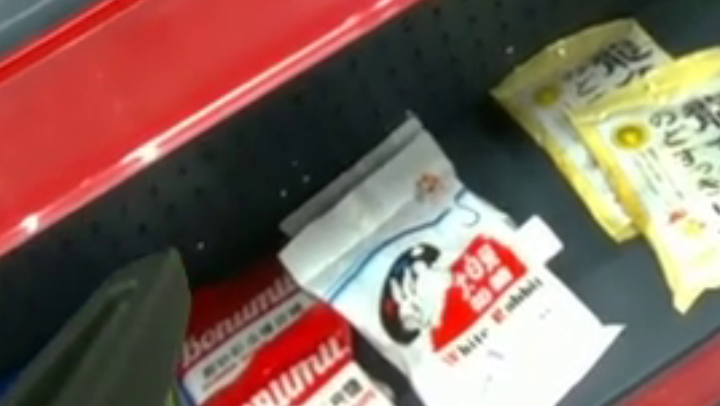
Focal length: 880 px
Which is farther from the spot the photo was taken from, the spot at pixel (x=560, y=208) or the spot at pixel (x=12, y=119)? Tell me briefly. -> The spot at pixel (x=560, y=208).
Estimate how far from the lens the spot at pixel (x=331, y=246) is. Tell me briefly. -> Depth: 63.7 cm.
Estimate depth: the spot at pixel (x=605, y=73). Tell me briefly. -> Maybe 69.7 cm.
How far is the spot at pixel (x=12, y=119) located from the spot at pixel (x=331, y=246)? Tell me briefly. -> I get 40.4 cm.
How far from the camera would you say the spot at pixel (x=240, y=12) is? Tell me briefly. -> Around 24.7 cm.
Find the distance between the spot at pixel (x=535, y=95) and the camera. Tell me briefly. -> About 71.1 cm from the camera.
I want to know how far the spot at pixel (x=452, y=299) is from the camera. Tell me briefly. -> 59.4 cm.
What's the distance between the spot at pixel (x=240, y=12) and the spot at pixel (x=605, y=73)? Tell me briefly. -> About 50.5 cm apart.
